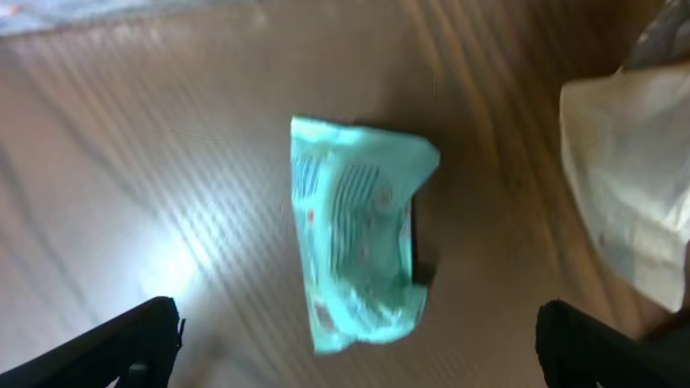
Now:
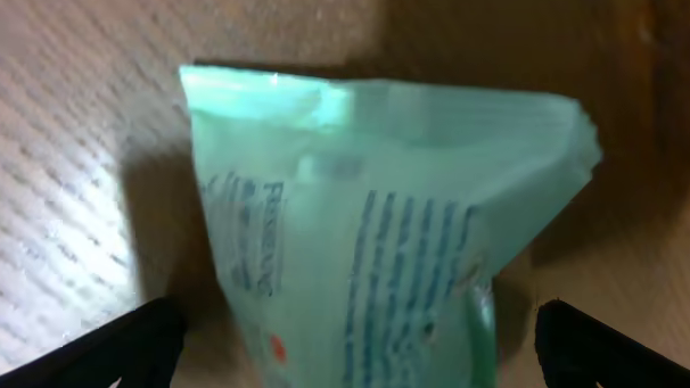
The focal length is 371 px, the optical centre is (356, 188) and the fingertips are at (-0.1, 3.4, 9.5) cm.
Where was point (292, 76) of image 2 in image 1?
[331, 124]
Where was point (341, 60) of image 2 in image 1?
[353, 121]
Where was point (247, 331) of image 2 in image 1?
[299, 215]
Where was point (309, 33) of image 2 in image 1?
[344, 110]
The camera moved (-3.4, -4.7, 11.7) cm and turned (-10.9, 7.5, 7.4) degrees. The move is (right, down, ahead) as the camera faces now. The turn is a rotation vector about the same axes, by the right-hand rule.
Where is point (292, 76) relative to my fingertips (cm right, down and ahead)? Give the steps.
In image 1: (331, 124)
Lens distortion: small
Corrected for the turn = (331, 124) rotated by (10.9, -7.5, -7.4) degrees = (265, 53)
Parallax in x = 265 - 292 = -27 px
Pixels from centre = 265 - 356 = -91 px
Depth = (focal length × move right - pixels from centre × move ahead) / parallax = (371 × (-3.4) - (-91) × 11.7) / (-27) = (-1261.4 - (-1064.7)) / (-27) = -196.7 / (-27) = 7.3 cm
Right of the camera = (x - centre x) × depth / focal length = (292 - 356) × 7.3 / 371 = -1.3 cm
Down from the camera = (y - centre y) × depth / focal length = (76 - 188) × 7.3 / 371 = -2.2 cm
Offset = (right, down, depth) - fingertips = (-1.3, -2.2, 7.3) - (-0.1, 3.4, 9.5) = (-1.2, -5.6, -2.2) cm
Between the fingers? no
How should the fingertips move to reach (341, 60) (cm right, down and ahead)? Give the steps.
In image 1: (353, 121)
Lens distortion: small
Corrected for the turn = (353, 121) rotated by (10.9, -7.5, -7.4) degrees = (289, 48)
Parallax in x = 289 - 341 = -52 px
Pixels from centre = 289 - 356 = -67 px
Depth = (focal length × move right - pixels from centre × move ahead) / parallax = (371 × (-3.4) - (-67) × 11.7) / (-52) = (-1261.4 - (-783.9)) / (-52) = -477.5 / (-52) = 9.2 cm
Right of the camera = (x - centre x) × depth / focal length = (341 - 356) × 9.2 / 371 = -0.4 cm
Down from the camera = (y - centre y) × depth / focal length = (60 - 188) × 9.2 / 371 = -3.2 cm
Offset = (right, down, depth) - fingertips = (-0.4, -3.2, 9.2) - (-0.1, 3.4, 9.5) = (-0.3, -6.6, -0.3) cm
Between the fingers? no
